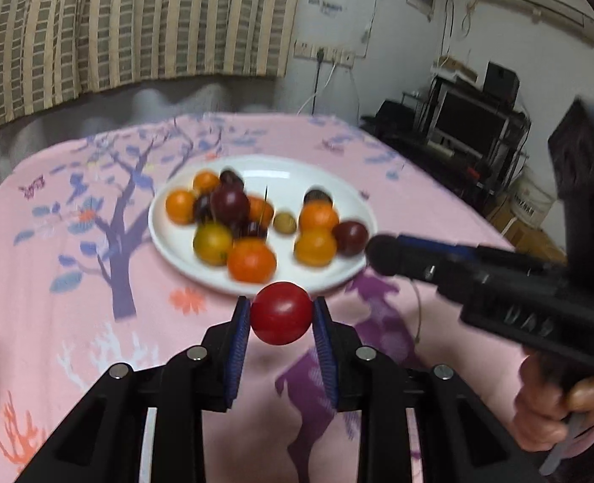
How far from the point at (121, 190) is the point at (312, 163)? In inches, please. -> Approx. 12.8 inches
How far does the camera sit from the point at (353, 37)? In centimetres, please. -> Approx. 97.4 centimetres
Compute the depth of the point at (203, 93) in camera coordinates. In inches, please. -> Approx. 34.4 inches
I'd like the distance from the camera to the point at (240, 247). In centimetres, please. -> Approx. 21.5 centimetres
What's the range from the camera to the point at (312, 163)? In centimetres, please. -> Approx. 46.0 centimetres
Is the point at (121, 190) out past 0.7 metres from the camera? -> No
